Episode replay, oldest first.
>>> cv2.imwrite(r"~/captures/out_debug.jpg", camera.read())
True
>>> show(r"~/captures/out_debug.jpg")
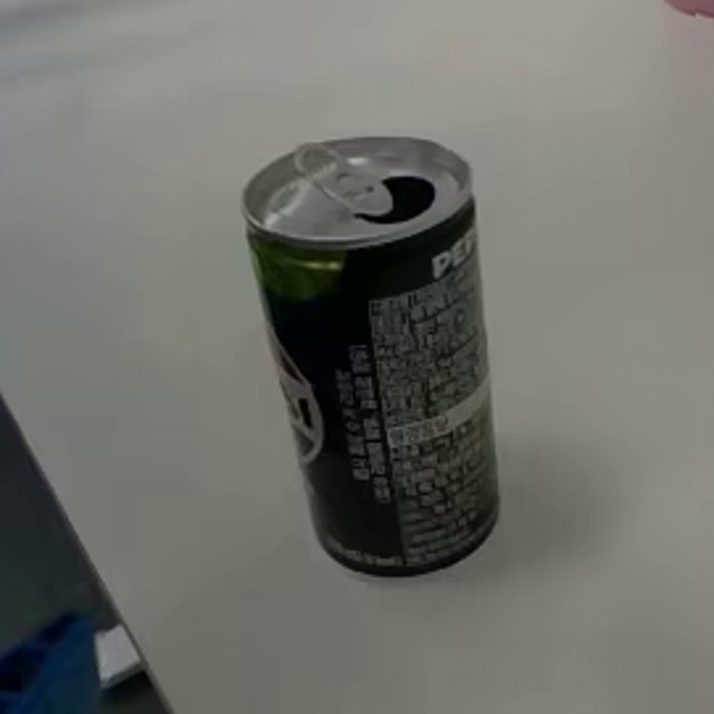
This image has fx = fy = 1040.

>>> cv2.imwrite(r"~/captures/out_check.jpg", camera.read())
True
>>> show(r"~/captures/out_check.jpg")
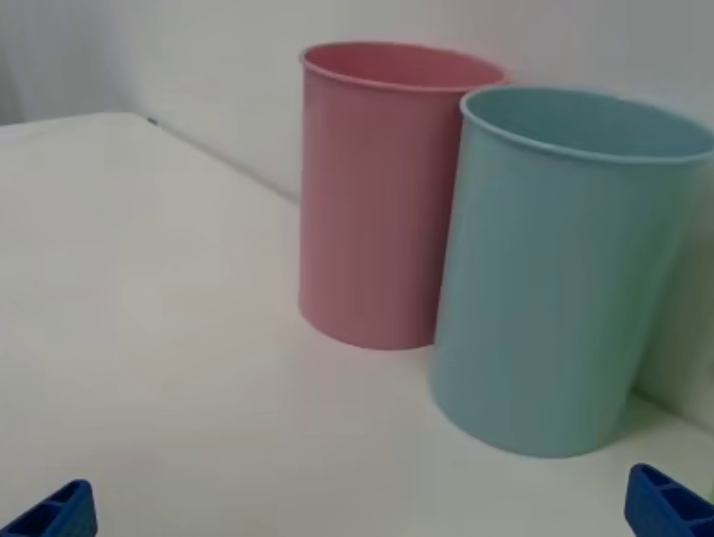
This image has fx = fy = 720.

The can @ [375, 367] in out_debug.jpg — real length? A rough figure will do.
I'd put the can @ [375, 367] in out_debug.jpg at 4 inches.
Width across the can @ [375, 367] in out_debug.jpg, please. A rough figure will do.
Somewhere near 2 inches.
